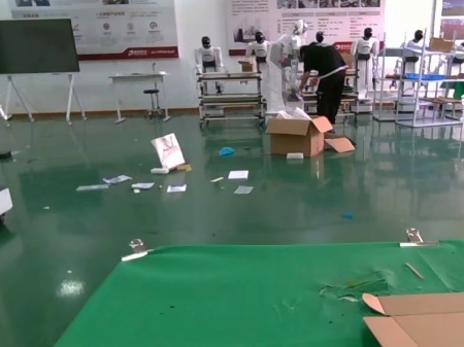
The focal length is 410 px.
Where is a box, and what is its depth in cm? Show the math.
Pixel: (291, 135)
Edge pixels: (270, 135), (324, 136)
Size in the image = √((324 − 270)² + (136 − 135)²) = 54 px
Real size ≈ 57.2 cm
Distance from the camera = focal length × real size / size in the image = 410 × 57.2 / 54 = 434.3 cm
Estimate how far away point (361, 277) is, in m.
0.710
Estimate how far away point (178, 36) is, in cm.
555.8
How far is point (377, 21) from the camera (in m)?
5.691
